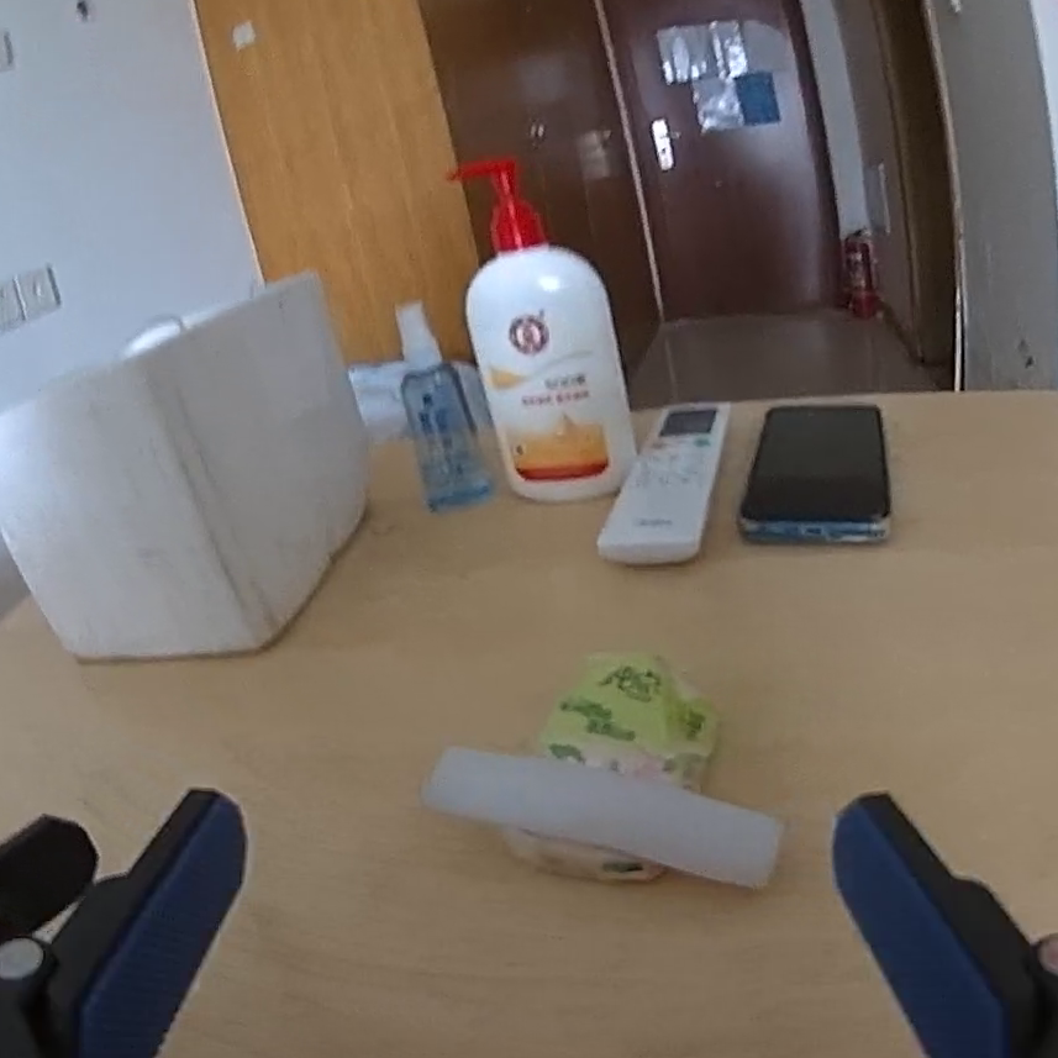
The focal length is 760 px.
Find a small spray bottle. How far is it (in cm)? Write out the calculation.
Location: (443, 433)
Edges: (411, 302), (462, 506)
Span in pixels = sqrt((462 - 411)**2 + (506 - 302)**2) = 210 px
True span ~ 12.9 cm
Depth = focal length * true span / span in pixels = 760 * 12.9 / 210 = 46.7 cm
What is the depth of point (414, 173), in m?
1.521
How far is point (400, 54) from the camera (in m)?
1.363
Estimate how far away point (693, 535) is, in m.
0.341
